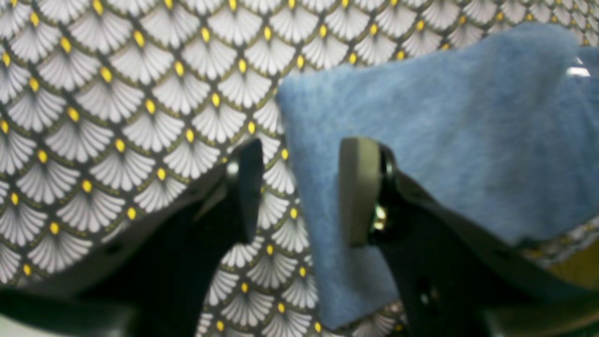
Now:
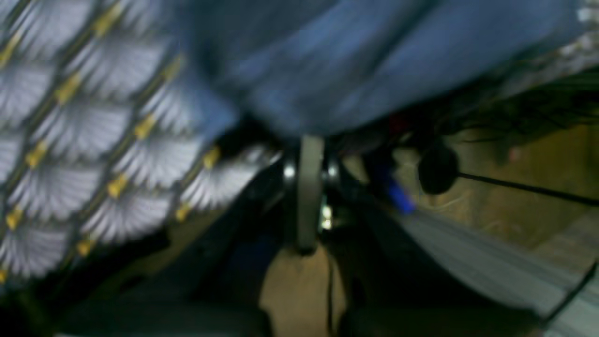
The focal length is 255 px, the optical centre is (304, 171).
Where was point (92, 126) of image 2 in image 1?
[248, 317]
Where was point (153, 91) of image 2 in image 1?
[286, 293]
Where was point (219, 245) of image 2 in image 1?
on the gripper
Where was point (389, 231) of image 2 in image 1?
on the gripper
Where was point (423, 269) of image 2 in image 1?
on the gripper
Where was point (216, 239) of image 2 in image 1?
on the gripper
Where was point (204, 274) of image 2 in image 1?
on the gripper
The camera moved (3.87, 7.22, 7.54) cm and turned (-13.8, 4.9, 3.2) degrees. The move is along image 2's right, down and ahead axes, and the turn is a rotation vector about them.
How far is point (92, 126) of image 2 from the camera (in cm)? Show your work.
Match in image 1: (248, 317)
Lens distortion: small
With the camera's turn undone = (248, 317) rotated by (13.8, -4.9, -3.2) degrees = (237, 249)
Disparity in x = 237 - 92 = 145 px
Pixels from centre = 237 - 304 = -67 px
Depth = (focal length * move right - pixels from centre * move ahead) / disparity = (255 * 3.87 - (-67) * 7.54) / 145 = (986.85 - (-505.18)) / 145 = 1492.03 / 145 = 10.3 cm
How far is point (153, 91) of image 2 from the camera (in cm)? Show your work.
Match in image 1: (286, 293)
Lens distortion: small
With the camera's turn undone = (286, 293) rotated by (13.8, -4.9, -3.2) degrees = (271, 226)
Disparity in y = 226 - 91 = 135 px
Pixels from centre = 226 - 171 = 55 px
Depth = (focal length * move down - pixels from centre * move ahead) / disparity = (255 * 7.22 - 55 * 7.54) / 135 = (1841.1 - 414.7) / 135 = 1426.4 / 135 = 10.6 cm
